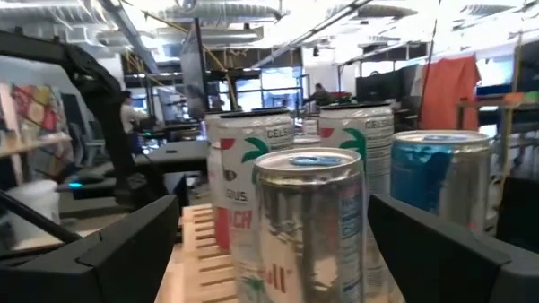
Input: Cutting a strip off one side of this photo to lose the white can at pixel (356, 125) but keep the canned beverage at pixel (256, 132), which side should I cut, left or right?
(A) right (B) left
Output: A
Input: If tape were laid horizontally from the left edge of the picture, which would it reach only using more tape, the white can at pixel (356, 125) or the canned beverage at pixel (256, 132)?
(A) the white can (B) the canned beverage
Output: A
